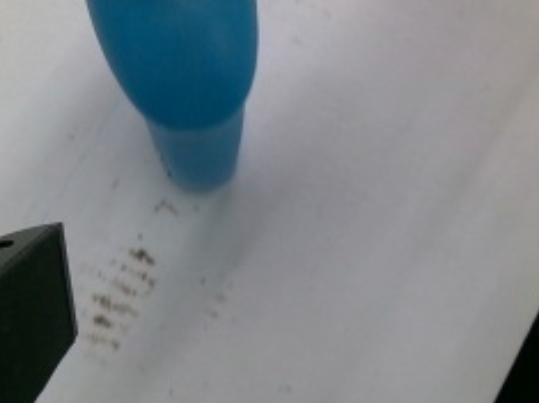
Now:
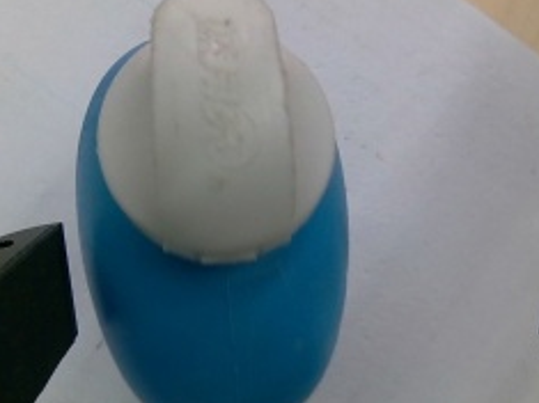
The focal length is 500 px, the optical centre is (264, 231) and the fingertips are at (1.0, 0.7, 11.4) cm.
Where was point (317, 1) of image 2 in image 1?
out of view
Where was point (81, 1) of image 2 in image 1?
out of view
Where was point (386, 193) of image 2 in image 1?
[336, 44]
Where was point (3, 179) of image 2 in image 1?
[21, 63]
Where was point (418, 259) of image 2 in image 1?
[367, 96]
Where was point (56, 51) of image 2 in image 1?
out of view
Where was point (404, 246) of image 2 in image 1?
[354, 86]
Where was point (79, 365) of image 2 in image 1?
[102, 200]
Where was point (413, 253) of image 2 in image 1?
[362, 91]
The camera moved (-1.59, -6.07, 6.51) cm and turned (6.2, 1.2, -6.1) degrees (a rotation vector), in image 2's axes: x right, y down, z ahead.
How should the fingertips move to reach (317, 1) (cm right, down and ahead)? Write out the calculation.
Match in image 1: out of view, so can't triangulate
Depth ≈ 28.7 cm
Right of the camera = (x − centre x) × depth / focal length = (317 − 264) × 28.7 / 500 = 3.0 cm
Down from the camera = (y − centre y) × depth / focal length = (1 − 231) × 28.7 / 500 = -13.2 cm
Offset = (right, down, depth) − fingertips = (3.0, -13.2, 28.7) − (1.0, 0.7, 11.4) = (2.0, -13.9, 17.3) cm
If I closed now, would that point be between the fingertips? no
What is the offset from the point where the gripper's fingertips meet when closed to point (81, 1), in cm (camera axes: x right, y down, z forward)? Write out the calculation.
Match in image 1: out of view, so can't triangulate
Depth ≈ 27.0 cm
Right of the camera ≈ -10.0 cm
Down from the camera ≈ -12.6 cm
Offset = (right, down, depth) − fingertips = (-10.0, -12.6, 27.0) − (1.0, 0.7, 11.4) = (-11.0, -13.3, 15.6) cm
If I closed now, would that point be between the fingertips? no
